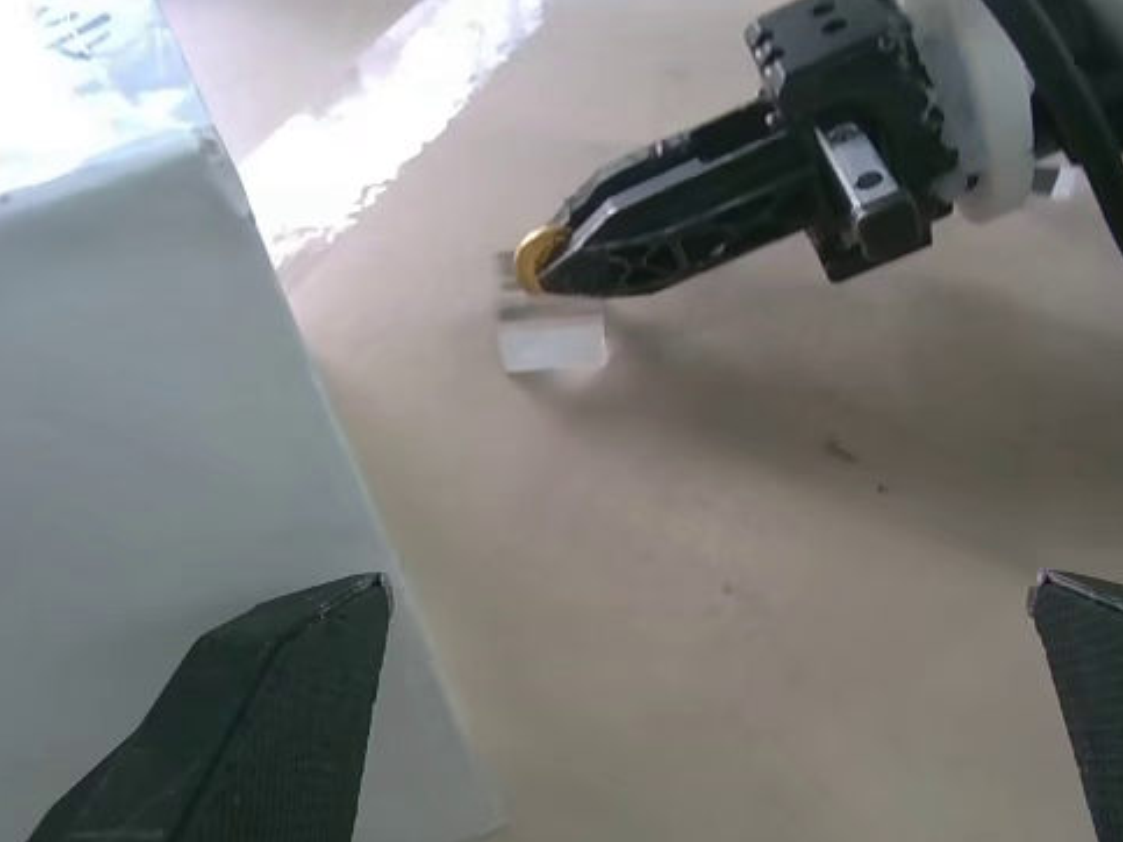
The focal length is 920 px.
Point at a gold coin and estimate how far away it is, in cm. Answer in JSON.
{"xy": [531, 252], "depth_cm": 24.7}
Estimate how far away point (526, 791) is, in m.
0.175
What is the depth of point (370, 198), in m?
0.301
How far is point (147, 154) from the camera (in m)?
0.072
